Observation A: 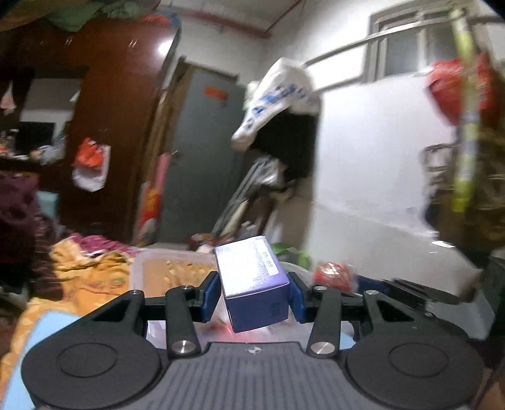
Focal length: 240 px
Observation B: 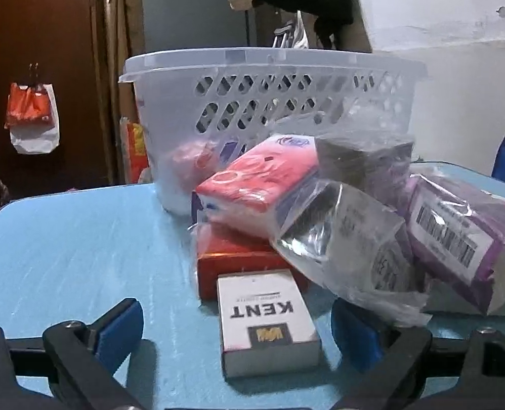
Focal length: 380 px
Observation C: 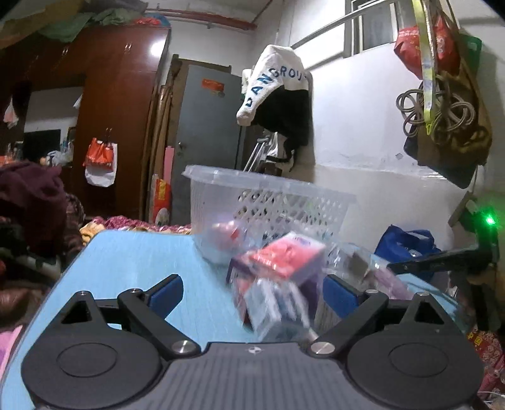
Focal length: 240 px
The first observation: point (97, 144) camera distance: 1.71 metres
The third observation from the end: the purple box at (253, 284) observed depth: 0.13 metres
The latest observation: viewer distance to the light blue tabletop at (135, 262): 0.29 metres
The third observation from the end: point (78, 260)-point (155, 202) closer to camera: point (78, 260)
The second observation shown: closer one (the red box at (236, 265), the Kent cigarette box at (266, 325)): the Kent cigarette box
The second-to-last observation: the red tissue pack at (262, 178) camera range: 0.20 metres
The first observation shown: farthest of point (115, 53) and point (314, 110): point (115, 53)
